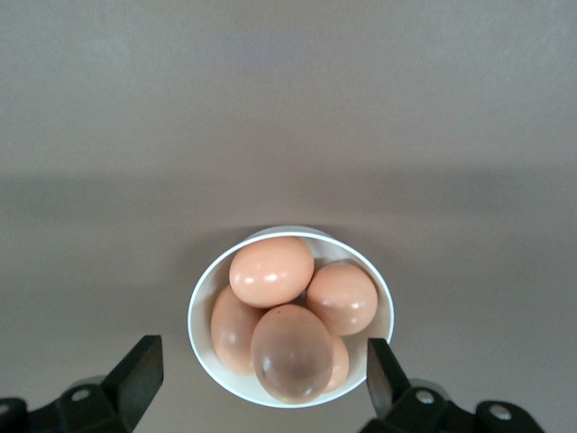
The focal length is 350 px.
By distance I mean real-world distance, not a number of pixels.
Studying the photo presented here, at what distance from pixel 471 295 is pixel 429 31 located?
0.584 ft

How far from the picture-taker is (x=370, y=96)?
0.208 meters

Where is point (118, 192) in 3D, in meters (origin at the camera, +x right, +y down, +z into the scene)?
(-0.110, -0.016, 0.222)

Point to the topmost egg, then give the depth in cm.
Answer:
(290, 354), 17.0 cm

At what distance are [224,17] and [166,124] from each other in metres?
0.070

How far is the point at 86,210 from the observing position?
225 millimetres

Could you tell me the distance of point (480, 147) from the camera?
0.218 metres

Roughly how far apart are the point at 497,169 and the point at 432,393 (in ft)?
0.562

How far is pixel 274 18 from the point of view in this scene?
194mm

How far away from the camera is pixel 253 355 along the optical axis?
0.596ft

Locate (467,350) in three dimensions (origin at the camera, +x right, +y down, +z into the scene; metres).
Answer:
(0.135, 0.101, 0.264)

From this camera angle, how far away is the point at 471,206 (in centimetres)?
22.9

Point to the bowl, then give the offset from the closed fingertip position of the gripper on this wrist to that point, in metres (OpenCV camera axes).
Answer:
[203,338], offset (-0.042, 0.014, 0.048)

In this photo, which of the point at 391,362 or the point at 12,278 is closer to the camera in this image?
the point at 391,362

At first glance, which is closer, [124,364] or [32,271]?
[124,364]

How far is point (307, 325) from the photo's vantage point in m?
0.182

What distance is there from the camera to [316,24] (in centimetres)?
19.6

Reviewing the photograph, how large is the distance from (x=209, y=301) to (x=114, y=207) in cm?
8.7

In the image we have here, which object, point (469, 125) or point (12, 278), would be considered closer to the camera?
point (469, 125)
